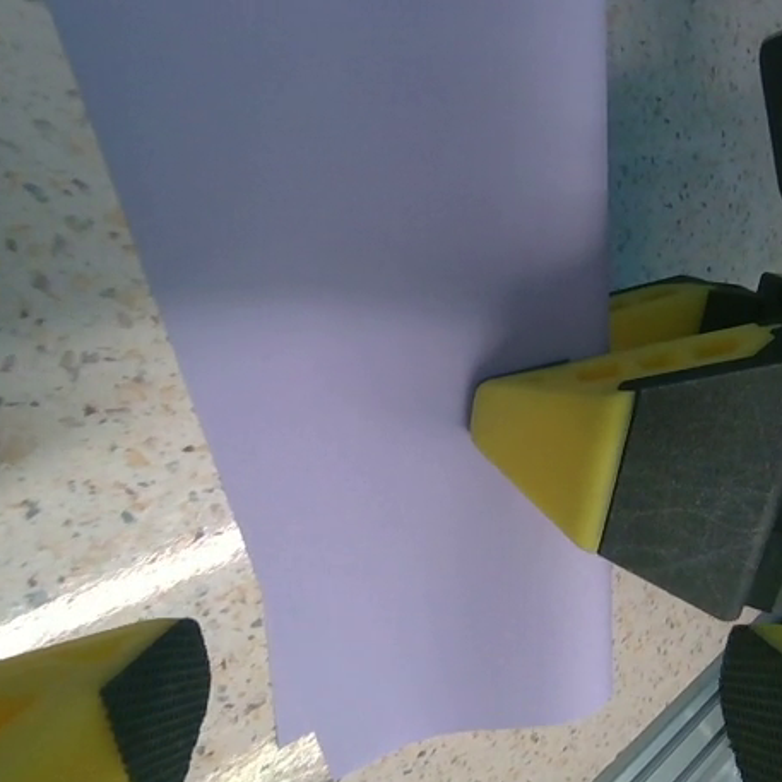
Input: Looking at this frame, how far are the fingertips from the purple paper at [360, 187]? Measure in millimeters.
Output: 94 millimeters
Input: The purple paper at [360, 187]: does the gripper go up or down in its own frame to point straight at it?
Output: up
